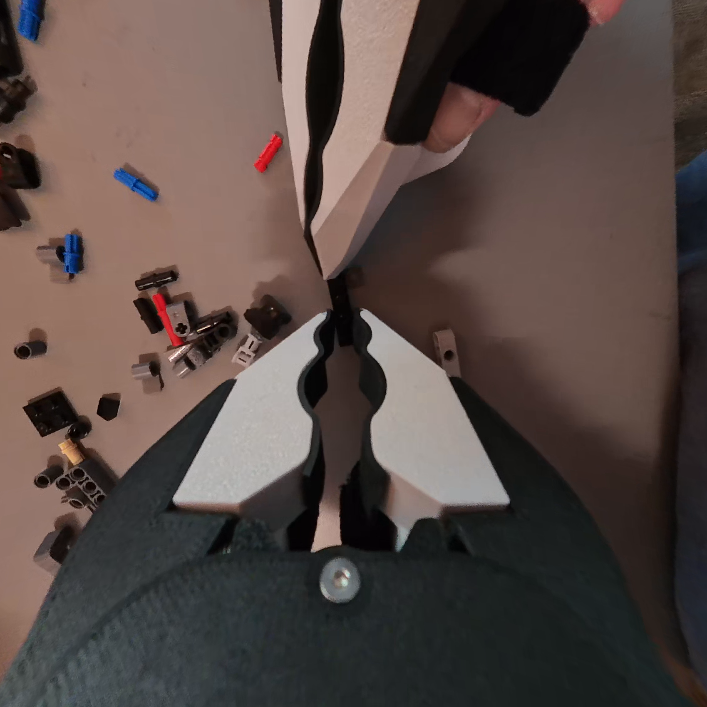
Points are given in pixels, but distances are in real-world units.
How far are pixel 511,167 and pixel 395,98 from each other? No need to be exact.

About 4 inches.

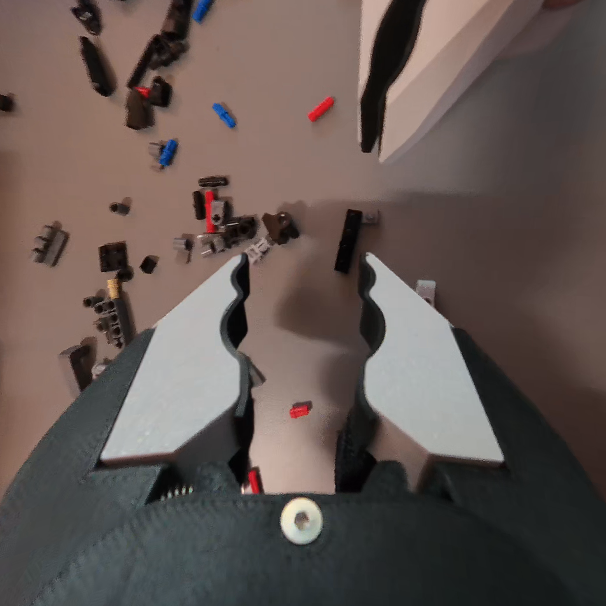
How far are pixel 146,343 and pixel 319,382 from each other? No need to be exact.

About 4 inches.

